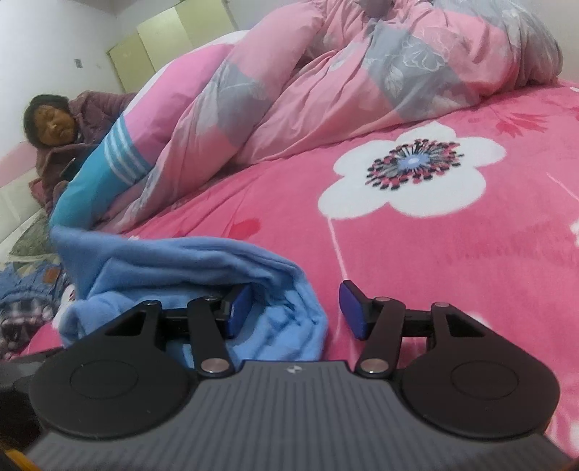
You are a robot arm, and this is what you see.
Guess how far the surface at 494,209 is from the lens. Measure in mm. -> around 175 millimetres
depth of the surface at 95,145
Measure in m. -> around 0.683 metres
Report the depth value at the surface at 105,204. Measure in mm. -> around 554 millimetres
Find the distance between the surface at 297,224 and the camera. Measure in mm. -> around 295 millimetres
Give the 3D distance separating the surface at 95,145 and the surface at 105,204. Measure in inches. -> around 12.1 inches
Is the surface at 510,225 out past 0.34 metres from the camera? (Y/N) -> N
